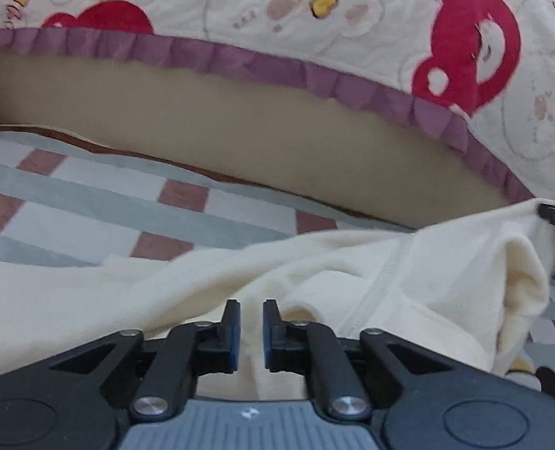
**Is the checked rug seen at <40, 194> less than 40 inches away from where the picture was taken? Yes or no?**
yes

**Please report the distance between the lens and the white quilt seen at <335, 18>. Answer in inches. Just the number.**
15.1

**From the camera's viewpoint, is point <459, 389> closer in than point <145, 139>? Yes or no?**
yes

